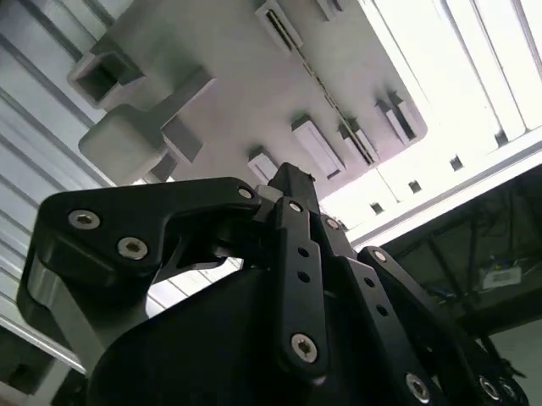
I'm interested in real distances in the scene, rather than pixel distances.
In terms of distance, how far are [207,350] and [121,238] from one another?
3.1 cm

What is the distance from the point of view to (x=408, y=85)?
0.875ft

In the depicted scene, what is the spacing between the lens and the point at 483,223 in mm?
1255

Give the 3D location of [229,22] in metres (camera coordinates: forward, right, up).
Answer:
(0.243, -0.030, 0.130)

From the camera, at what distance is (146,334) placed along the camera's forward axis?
62mm

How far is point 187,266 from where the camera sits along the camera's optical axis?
10.6 centimetres

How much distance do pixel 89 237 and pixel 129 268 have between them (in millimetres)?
11

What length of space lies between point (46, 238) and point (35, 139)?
0.297 meters

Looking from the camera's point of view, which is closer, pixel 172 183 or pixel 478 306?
pixel 172 183

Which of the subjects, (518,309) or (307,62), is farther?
(518,309)

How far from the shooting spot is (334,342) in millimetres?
80

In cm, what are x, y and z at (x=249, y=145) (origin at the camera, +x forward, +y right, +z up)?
(29.0, -1.8, 4.8)

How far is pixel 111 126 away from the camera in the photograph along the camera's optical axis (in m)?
0.142

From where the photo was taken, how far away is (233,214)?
110 mm

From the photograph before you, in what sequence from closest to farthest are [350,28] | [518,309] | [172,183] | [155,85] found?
[172,183]
[350,28]
[155,85]
[518,309]

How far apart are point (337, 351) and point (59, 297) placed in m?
0.064

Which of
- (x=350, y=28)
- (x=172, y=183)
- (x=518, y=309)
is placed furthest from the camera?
(x=518, y=309)

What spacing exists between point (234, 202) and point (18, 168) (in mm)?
318

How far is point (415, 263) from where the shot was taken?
134.6 cm

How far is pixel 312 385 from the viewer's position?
60 millimetres

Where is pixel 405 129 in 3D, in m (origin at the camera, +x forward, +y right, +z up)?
(0.262, 0.106, 0.055)

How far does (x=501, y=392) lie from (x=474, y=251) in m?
1.450
